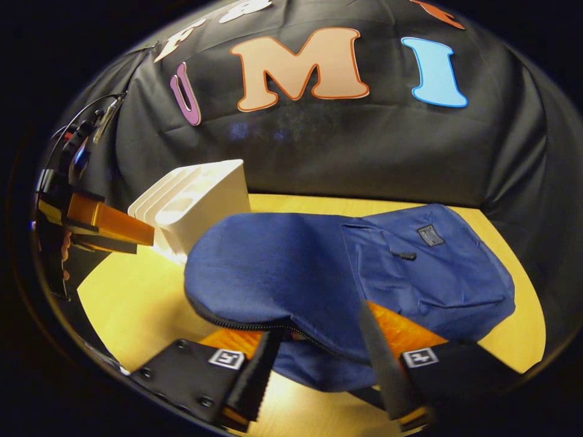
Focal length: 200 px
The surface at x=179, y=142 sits 0.572 metres from the camera.
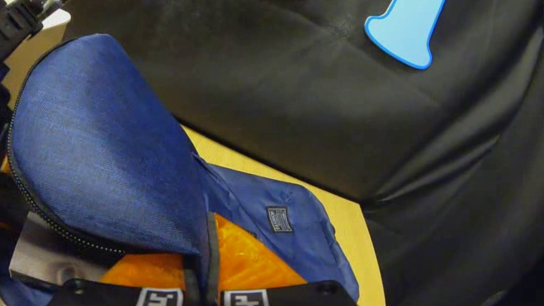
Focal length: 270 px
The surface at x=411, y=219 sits 0.673 metres from the camera.
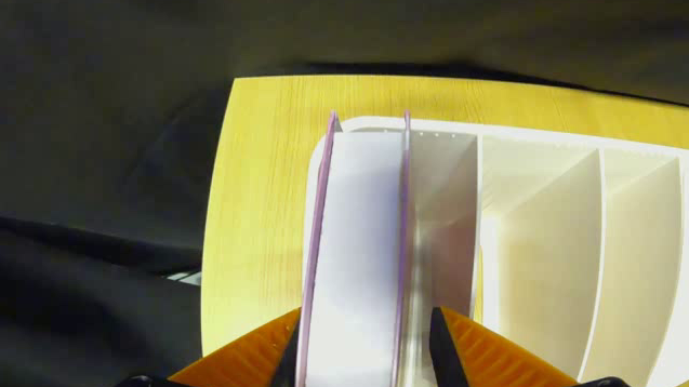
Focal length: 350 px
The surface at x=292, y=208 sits 0.335 metres from the camera.
